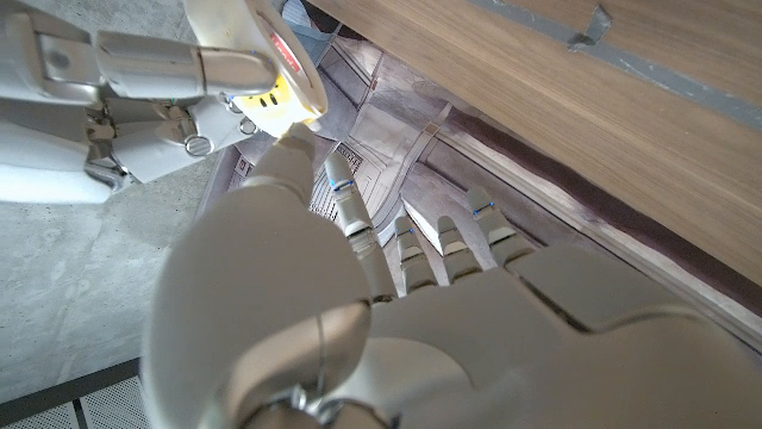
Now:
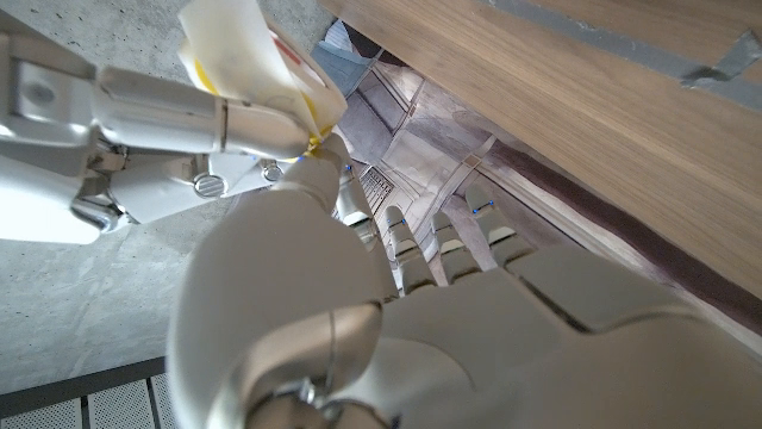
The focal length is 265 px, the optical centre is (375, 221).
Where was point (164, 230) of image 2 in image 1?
[137, 226]
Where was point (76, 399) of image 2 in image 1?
[68, 403]
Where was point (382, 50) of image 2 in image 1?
[341, 25]
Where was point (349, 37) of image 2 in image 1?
[307, 12]
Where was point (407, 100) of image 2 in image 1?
[369, 74]
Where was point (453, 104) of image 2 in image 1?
[411, 75]
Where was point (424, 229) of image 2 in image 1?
[393, 197]
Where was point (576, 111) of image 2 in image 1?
[507, 75]
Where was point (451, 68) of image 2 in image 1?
[404, 41]
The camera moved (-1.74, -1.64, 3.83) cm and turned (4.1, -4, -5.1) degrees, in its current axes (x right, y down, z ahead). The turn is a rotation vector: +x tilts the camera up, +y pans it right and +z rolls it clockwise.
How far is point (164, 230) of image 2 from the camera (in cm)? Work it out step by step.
Match in image 1: (137, 226)
Lens distortion: small
With the camera's turn undone = (137, 226) rotated by (-4.1, 4, 5.1) degrees = (168, 225)
Shift in y = 225 - 230 = -5 px, too small to triangulate
Estimated depth ≈ 90.6 cm
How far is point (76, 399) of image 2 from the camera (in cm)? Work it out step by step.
Match in image 1: (68, 403)
Lens distortion: small, but non-square pixels can throw off triangulation
Estimated depth ≈ 101.3 cm
